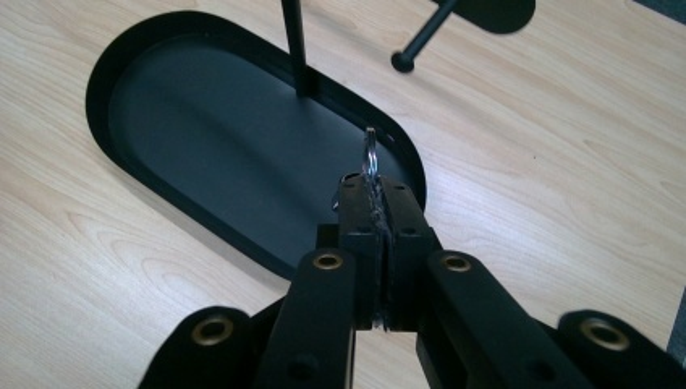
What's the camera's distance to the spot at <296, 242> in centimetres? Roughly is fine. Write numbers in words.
Twenty-nine centimetres

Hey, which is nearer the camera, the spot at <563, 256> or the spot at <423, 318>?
The spot at <423, 318>

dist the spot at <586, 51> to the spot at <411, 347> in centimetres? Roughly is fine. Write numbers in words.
Thirty-three centimetres

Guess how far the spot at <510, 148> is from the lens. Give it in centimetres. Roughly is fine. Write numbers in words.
Thirty-two centimetres

